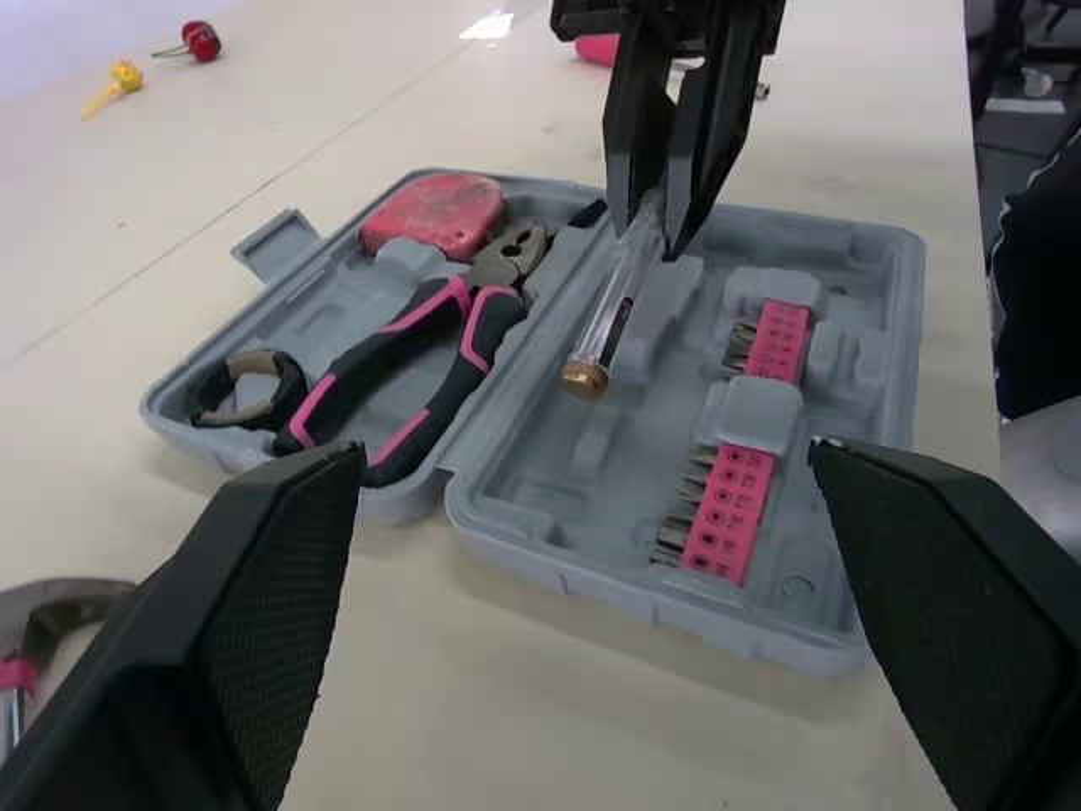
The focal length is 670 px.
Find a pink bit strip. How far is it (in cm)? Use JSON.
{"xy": [744, 490], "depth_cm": 18.3}
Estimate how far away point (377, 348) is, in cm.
23.7
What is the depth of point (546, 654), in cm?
17.8
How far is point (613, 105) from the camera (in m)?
0.198
